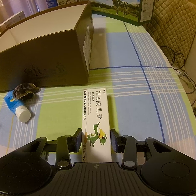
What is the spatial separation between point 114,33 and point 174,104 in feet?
0.930

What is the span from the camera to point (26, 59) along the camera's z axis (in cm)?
16.0

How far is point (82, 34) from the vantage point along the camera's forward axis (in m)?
0.166

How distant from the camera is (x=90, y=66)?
0.254 m

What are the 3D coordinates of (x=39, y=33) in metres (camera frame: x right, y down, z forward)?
(-0.219, -0.248, 0.335)

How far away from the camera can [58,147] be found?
7.4 centimetres

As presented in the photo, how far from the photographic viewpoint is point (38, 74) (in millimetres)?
197

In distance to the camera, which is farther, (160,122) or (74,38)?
(160,122)

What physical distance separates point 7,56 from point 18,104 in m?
0.101

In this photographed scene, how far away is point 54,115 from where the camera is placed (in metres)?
0.196

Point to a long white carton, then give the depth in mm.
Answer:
[95,114], 145 mm

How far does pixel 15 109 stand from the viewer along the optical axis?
18.3 centimetres

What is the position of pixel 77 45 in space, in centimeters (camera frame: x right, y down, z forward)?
(-2.9, -7.5, 14.6)

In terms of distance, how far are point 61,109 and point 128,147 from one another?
0.156 metres

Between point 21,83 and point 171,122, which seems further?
point 21,83

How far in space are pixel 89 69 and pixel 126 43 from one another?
0.148 metres

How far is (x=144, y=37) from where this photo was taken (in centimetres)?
30.9

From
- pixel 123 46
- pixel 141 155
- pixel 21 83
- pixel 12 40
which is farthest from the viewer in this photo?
pixel 12 40
